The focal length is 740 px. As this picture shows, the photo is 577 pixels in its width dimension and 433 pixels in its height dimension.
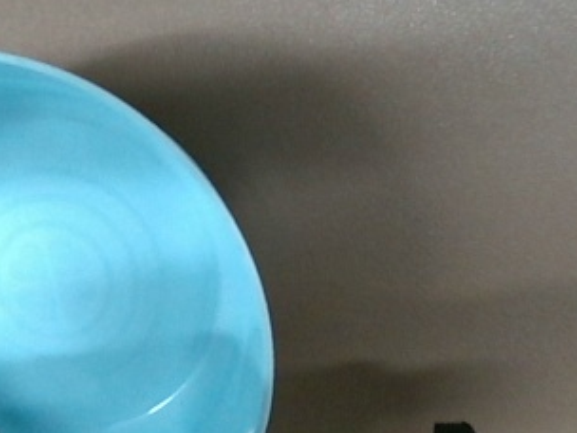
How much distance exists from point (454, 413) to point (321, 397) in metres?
0.035

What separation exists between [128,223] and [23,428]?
0.068 meters

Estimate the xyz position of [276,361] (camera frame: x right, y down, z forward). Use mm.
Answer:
(-3, 38, 196)

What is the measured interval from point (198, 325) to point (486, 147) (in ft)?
0.280

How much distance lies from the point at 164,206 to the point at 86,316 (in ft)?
0.125

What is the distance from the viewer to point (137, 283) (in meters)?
0.190

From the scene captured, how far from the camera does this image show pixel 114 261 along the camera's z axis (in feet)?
0.620

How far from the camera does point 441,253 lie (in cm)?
18.4

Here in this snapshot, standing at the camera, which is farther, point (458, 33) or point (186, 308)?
point (186, 308)

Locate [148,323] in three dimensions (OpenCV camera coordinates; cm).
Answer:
(-3.7, 2.8, 19.3)

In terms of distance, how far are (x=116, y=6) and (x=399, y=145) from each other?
7.6cm

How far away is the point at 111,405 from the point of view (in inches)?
7.86

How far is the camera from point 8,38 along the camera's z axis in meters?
0.177

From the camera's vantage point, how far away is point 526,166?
0.177m

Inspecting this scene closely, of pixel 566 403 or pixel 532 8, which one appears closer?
pixel 532 8

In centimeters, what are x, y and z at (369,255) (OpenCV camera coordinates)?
(2.0, 1.0, 18.6)

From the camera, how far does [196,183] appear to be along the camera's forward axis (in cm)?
17.2

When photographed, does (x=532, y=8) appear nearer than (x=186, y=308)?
Yes

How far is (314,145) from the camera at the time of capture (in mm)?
180

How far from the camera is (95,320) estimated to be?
0.636 feet

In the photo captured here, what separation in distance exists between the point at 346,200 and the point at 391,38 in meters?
0.041
